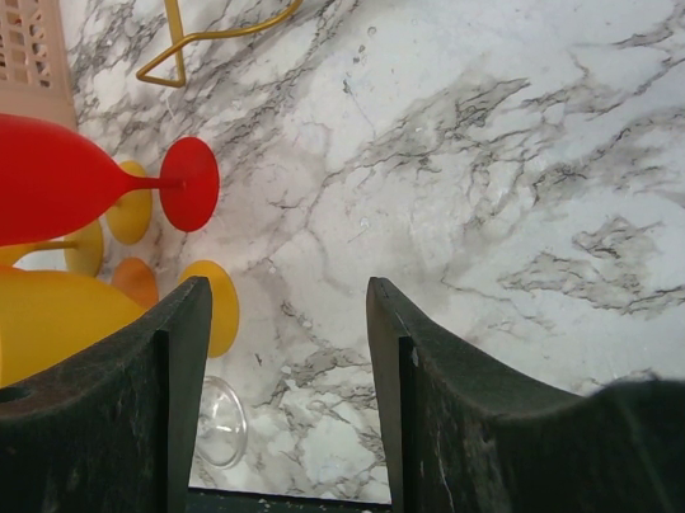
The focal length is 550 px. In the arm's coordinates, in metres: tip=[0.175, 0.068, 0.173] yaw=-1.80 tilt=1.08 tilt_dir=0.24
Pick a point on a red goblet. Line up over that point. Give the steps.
Red goblet: pixel (24, 180)
Spot straight below the gripper: (517, 264)
Offset right in the picture ≈ -0.220 m
Offset up in the picture ≈ 0.048 m
Picture right, in the arm's axes = (cos(yaw), sin(yaw)) = (cos(-1.80), sin(-1.80)) = (-0.227, -0.974)
Picture up, in the arm's axes = (-sin(yaw), cos(yaw)) = (0.974, -0.227)
Move = offset right · picture right + offset up · picture up = -0.220 · (-0.227, -0.974) + 0.048 · (0.974, -0.227) = (0.097, 0.203) m
Target = tip + move = (0.175, 0.068) + (0.097, 0.203) = (0.272, 0.271) m
Distance to move = √(0.097² + 0.203²) = 0.225 m
Lined up before the move (within 0.02 m)? 0.225 ≥ 0.02, so no
